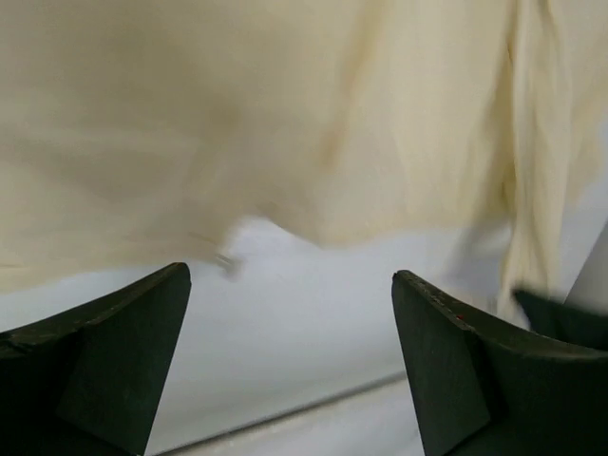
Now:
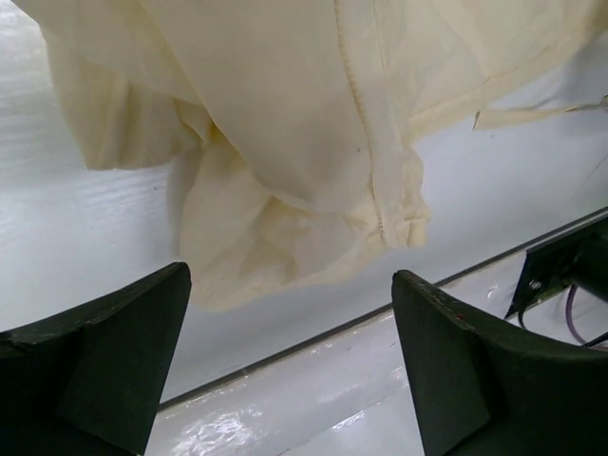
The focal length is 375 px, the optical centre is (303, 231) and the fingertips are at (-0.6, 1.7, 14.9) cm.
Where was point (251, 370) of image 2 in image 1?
[233, 435]
